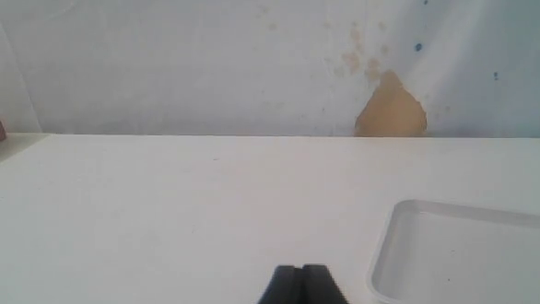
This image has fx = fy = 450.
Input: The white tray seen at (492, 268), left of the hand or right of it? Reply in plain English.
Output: Should be right.
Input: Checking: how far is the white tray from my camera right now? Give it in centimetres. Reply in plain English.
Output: Somewhere near 42.1 cm.
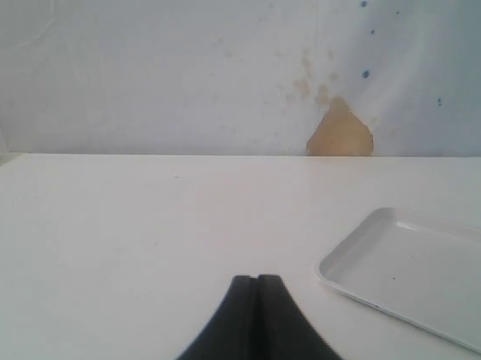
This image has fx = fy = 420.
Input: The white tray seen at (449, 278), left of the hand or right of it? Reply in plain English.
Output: Should be right.
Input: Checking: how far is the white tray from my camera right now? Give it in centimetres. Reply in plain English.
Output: Somewhere near 42.2 cm.
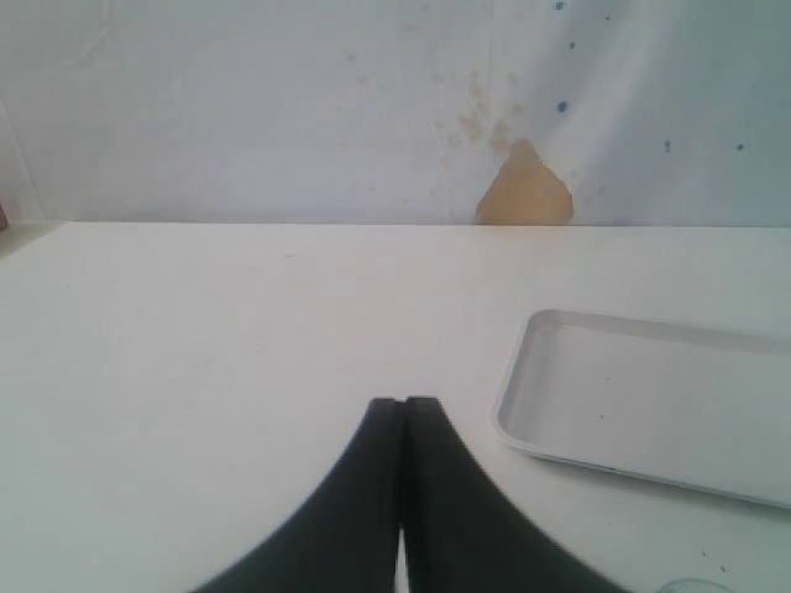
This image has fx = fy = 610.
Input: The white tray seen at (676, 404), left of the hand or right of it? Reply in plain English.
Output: Should be right.
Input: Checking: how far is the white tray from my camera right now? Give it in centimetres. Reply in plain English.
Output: Somewhere near 41.9 cm.
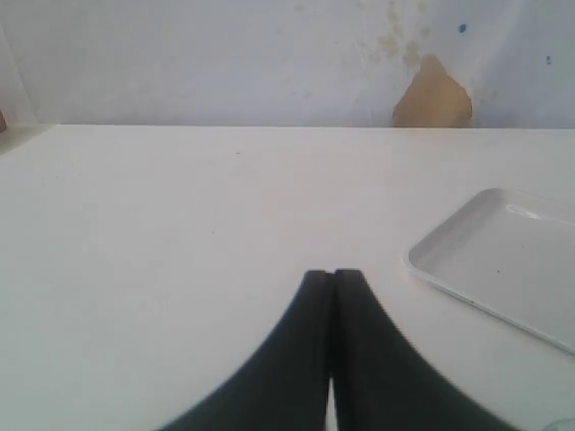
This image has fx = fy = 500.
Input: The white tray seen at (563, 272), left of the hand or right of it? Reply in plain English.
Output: Should be right.
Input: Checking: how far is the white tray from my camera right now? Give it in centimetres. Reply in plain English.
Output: Somewhere near 42.0 cm.
